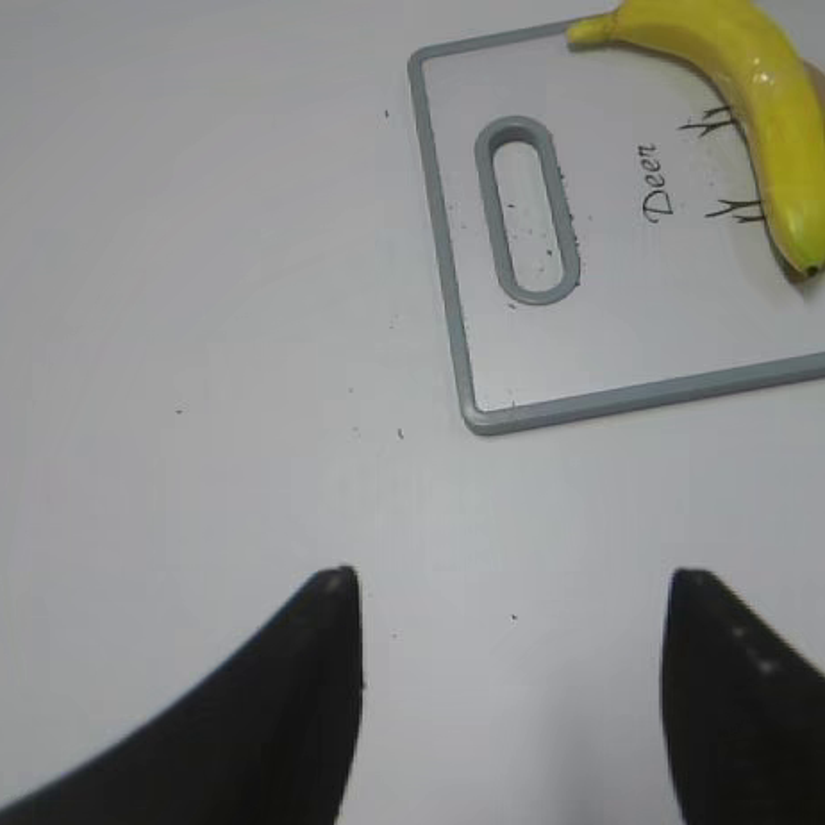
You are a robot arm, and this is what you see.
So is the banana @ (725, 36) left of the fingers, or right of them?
right
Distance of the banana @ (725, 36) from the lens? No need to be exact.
42 cm
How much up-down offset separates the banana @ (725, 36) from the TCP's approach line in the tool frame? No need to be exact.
up: 9 cm
